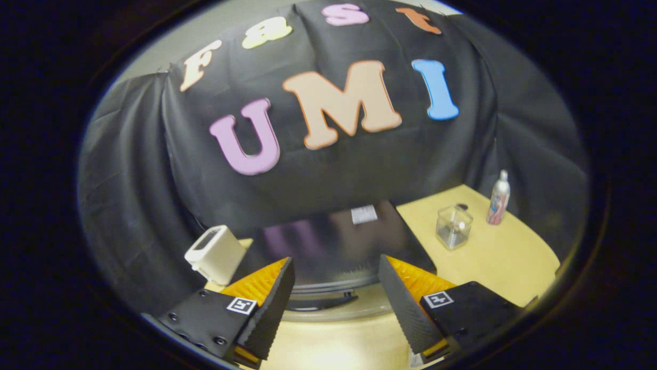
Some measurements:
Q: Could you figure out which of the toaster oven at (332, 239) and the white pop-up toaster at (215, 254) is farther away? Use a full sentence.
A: Comparing how far the toaster oven at (332, 239) and the white pop-up toaster at (215, 254) are from the camera, the farther is the white pop-up toaster.
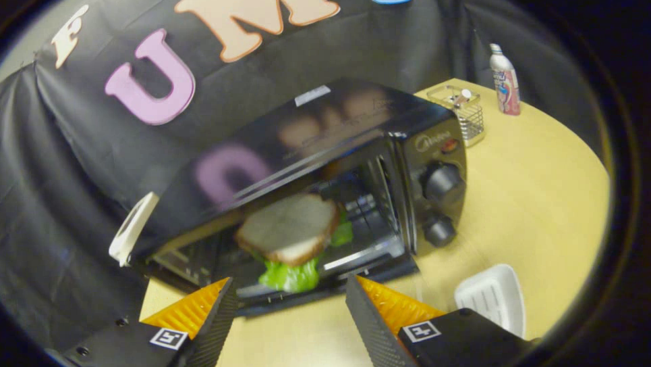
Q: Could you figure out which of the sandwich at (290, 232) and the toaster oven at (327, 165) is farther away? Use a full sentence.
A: Comparing how far the sandwich at (290, 232) and the toaster oven at (327, 165) are from the camera, the farther is the sandwich.
